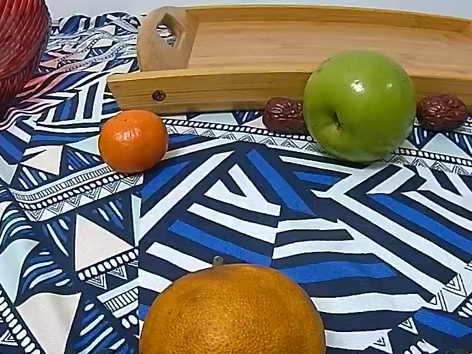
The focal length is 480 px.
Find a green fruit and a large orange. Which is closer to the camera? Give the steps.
Green fruit: pixel (359, 100), depth ~ 21.3 cm
Large orange: pixel (234, 339), depth ~ 10.8 cm
Comparison: 10.8 < 21.3
Closer: large orange
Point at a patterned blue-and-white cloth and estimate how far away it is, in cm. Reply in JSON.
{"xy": [41, 266], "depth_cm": 18.1}
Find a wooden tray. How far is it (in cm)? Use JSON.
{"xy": [439, 56], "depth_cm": 38.6}
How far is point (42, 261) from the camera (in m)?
0.183
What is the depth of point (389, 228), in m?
0.204
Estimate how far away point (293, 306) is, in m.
0.119
